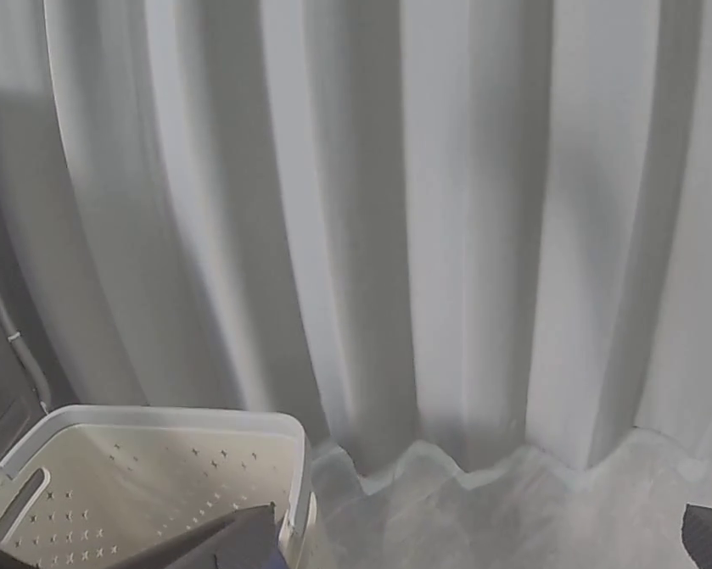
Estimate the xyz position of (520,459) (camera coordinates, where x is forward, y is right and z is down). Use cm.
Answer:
(77.5, 30.5, 34.1)

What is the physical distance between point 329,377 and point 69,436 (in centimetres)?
40.3

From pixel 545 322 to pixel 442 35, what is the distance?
1.490 feet

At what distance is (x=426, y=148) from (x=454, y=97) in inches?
3.41

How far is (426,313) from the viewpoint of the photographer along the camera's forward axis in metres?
0.696

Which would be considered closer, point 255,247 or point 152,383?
point 255,247

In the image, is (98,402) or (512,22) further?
(98,402)

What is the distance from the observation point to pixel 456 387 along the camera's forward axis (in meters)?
0.691

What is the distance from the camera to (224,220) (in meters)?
0.643

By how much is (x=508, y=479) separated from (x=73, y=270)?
91.0cm

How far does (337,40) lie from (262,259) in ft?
1.108

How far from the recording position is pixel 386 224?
63.8cm

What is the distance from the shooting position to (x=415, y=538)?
2.191ft

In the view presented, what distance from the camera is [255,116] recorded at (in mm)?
620

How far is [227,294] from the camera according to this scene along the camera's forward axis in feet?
2.265

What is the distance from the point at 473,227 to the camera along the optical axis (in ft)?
1.834

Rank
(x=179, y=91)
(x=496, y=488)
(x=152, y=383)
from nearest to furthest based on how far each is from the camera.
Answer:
(x=179, y=91) < (x=496, y=488) < (x=152, y=383)

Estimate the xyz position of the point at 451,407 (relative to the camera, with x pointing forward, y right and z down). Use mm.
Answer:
(727, 157, 211)

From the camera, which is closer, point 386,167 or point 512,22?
point 512,22

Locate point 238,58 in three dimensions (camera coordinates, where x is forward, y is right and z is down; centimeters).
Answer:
(57.9, -17.2, -30.6)

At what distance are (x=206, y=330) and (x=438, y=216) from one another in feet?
1.594

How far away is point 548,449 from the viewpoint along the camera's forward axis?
2.463ft

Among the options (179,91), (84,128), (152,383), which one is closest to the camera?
(179,91)
